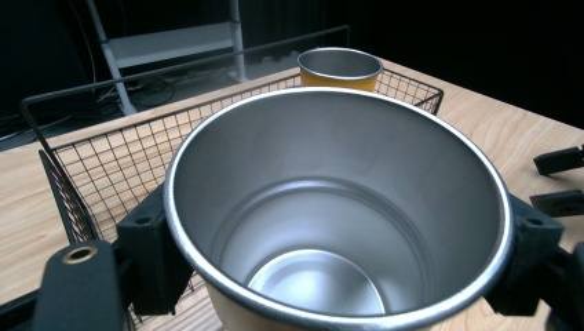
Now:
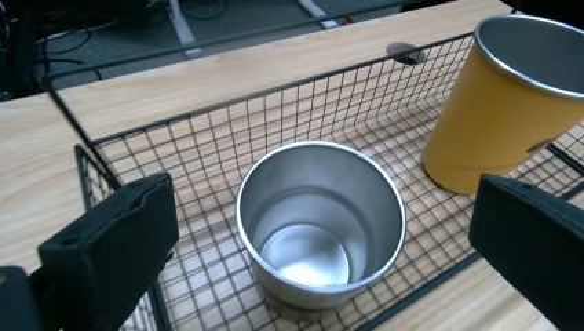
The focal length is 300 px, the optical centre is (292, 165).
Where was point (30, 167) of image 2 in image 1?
out of view
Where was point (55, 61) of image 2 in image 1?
hidden
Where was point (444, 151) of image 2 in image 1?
hidden
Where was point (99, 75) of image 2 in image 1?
hidden
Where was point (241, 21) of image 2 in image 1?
hidden
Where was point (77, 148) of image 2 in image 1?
[41, 149]
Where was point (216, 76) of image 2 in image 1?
[151, 122]
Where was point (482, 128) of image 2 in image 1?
hidden
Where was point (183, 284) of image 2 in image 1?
hidden
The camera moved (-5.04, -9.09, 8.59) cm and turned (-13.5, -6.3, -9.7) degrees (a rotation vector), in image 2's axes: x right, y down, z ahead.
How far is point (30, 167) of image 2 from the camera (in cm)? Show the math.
In image 1: out of view, so can't triangulate
Depth ≈ 24.1 cm
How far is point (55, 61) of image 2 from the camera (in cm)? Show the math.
In image 1: hidden, so can't triangulate
Depth ≈ 131.0 cm
